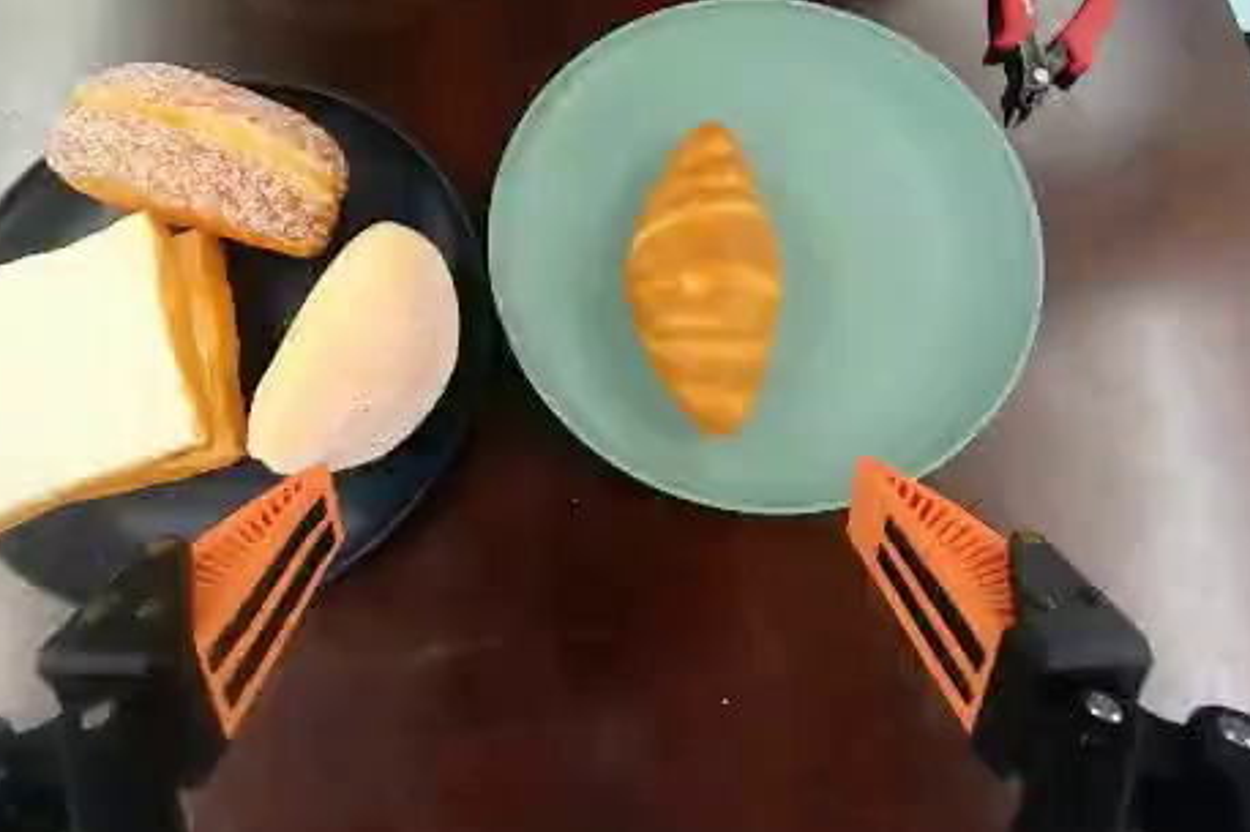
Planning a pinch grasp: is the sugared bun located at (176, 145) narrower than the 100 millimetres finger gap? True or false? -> True
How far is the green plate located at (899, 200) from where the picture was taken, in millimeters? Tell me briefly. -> The green plate located at (899, 200) has a depth from the camera of 322 millimetres.
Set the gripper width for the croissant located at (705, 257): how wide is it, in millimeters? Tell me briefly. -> Measured across, the croissant located at (705, 257) comes to 65 millimetres.
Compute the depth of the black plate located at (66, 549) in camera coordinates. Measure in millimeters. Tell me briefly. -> The camera sees the black plate located at (66, 549) at a depth of 280 millimetres.
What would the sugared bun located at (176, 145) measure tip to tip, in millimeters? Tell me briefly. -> The longest visible dimension of the sugared bun located at (176, 145) is 124 millimetres.
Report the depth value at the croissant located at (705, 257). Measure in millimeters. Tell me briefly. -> Measured from the camera, the croissant located at (705, 257) is 272 millimetres away.
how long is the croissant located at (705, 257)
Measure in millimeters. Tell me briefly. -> The true length of the croissant located at (705, 257), not its pixel size, is 143 millimetres.
